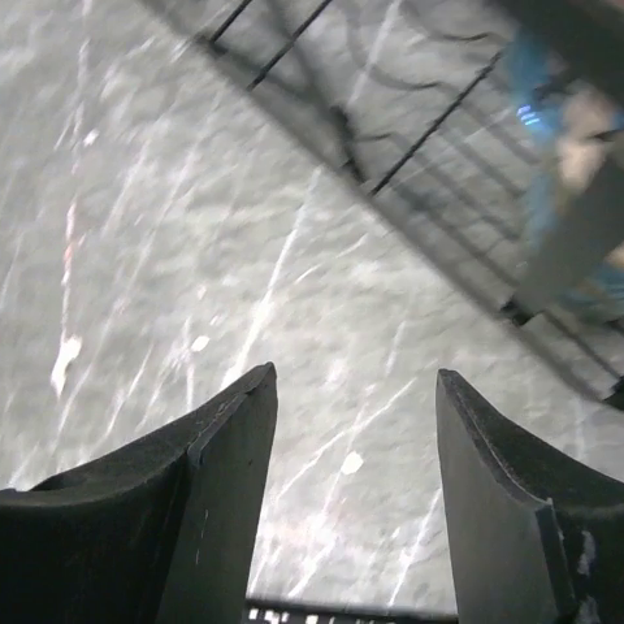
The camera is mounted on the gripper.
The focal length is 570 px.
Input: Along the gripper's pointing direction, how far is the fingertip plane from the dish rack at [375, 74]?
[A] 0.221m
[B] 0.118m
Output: [A] 0.221m
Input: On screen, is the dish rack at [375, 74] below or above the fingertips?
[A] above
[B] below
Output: [A] above
